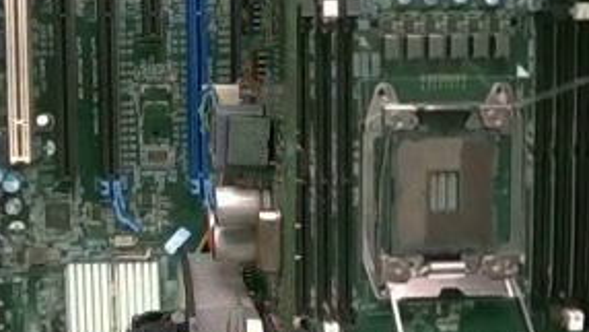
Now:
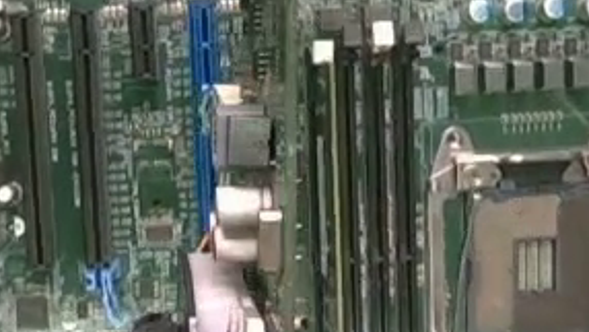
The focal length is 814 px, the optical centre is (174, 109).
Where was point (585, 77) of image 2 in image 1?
[483, 49]
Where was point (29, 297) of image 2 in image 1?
[56, 203]
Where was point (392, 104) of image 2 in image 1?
[337, 63]
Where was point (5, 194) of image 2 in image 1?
[42, 120]
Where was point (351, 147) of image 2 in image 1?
[305, 94]
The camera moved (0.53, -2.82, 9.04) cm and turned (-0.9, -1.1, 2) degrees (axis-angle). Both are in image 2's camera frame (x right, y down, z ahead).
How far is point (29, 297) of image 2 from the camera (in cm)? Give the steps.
Same point in image 1: (56, 203)
Lens distortion: small
With the camera's turn undone = (56, 203) rotated by (0.9, 1.1, -2) degrees = (75, 194)
Parallax in y = 194 - 297 = -103 px
Pixels from centre = 194 - 109 = 85 px
Depth = (focal length * move down - pixels from centre * move ahead) / parallax = (814 * (-2.82) - 85 * 9.04) / (-103) = (-2295.48 - 768.4) / (-103) = -3063.88 / (-103) = 29.7 cm
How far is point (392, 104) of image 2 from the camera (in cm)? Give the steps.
Same point in image 1: (337, 63)
Lens distortion: small
With the camera's turn undone = (337, 63) rotated by (0.9, 1.1, -2) degrees = (352, 44)
Parallax in y = 44 - 104 = -60 px
Pixels from centre = 44 - 109 = -65 px
Depth = (focal length * move down - pixels from centre * move ahead) / parallax = (814 * (-2.82) - (-65) * 9.04) / (-60) = (-2295.48 - (-587.6)) / (-60) = -1707.88 / (-60) = 28.5 cm
